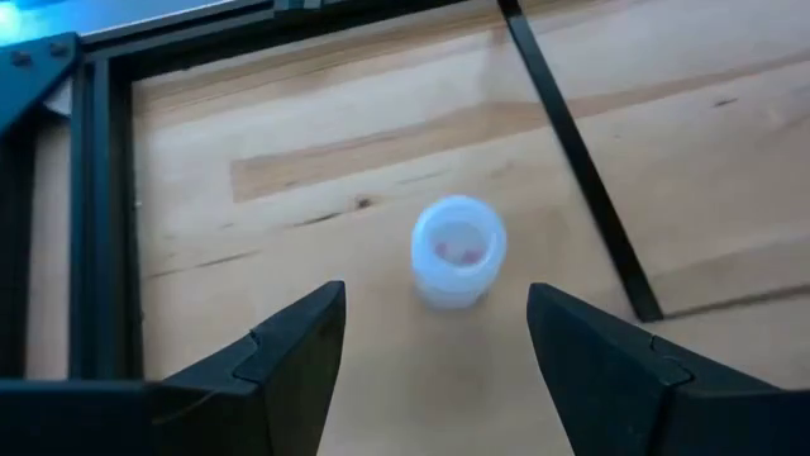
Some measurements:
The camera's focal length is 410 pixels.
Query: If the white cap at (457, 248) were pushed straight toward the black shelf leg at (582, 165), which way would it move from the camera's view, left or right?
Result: right
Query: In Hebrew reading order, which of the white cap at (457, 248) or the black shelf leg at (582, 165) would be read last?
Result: the white cap
